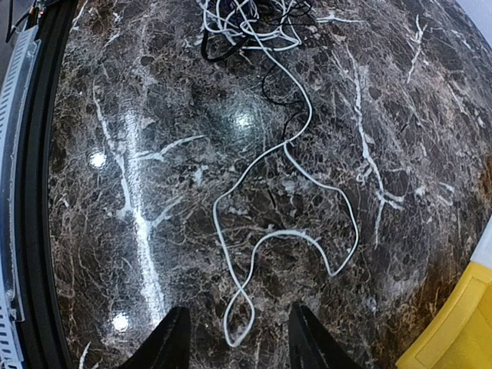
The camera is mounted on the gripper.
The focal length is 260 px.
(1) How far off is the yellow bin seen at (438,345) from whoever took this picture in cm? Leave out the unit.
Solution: 14.5
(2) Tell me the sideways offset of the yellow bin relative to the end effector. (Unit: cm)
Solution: right 16.4
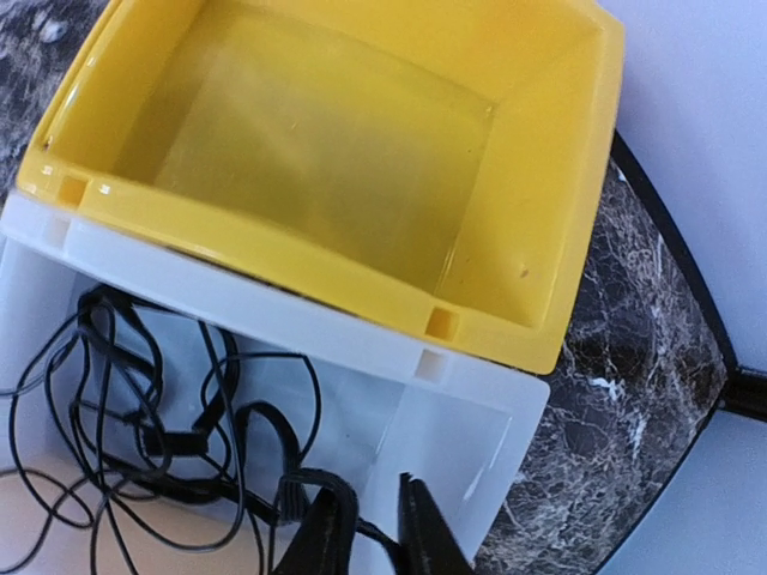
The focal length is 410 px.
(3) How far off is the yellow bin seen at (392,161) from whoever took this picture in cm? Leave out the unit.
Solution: 16.4
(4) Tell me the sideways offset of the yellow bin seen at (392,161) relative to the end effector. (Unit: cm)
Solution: right 0.7
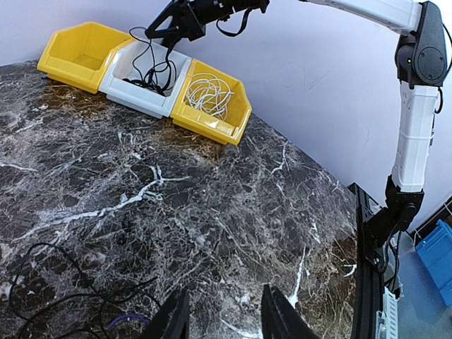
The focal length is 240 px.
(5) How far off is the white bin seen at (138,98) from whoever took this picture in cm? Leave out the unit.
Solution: 34.0
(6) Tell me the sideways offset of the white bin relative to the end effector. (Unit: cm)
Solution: left 12.7
